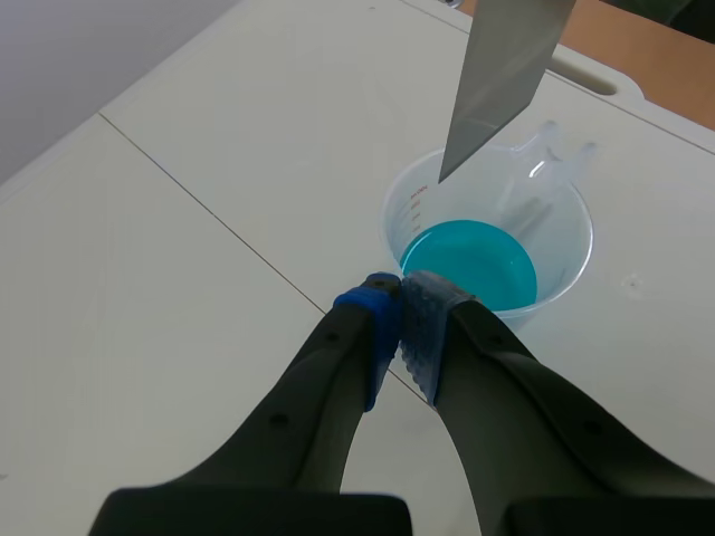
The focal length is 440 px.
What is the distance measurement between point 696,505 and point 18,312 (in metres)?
0.390

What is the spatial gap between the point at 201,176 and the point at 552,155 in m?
0.253

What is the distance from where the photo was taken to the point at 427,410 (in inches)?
10.01

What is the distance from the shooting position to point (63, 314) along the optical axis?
1.016 feet

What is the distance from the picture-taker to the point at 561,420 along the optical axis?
0.060 metres

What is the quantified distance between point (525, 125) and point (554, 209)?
12.3cm

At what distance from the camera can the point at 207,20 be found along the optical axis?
45.4 cm

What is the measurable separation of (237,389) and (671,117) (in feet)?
1.162

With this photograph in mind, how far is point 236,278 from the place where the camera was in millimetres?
305

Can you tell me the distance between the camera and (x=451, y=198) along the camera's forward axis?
25.2 centimetres

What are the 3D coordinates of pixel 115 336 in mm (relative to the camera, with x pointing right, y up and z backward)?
(-168, -41, -298)

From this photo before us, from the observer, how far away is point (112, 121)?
0.381 metres

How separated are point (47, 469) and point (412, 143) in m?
0.325

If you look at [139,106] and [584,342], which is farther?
[139,106]

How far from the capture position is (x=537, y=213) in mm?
240

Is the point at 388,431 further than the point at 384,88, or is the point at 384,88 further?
the point at 384,88

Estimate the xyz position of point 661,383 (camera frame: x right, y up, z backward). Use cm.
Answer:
(16.9, -6.0, -24.4)

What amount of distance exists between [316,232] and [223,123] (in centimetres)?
13.7

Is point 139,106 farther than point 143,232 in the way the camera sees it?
Yes

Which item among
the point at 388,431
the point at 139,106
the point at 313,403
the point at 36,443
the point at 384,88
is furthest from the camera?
the point at 139,106

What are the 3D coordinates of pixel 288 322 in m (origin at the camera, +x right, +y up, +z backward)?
(-0.047, -0.029, -0.287)

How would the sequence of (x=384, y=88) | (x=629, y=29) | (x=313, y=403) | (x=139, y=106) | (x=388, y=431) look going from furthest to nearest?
(x=629, y=29) → (x=139, y=106) → (x=384, y=88) → (x=388, y=431) → (x=313, y=403)

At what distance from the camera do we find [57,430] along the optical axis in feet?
0.905
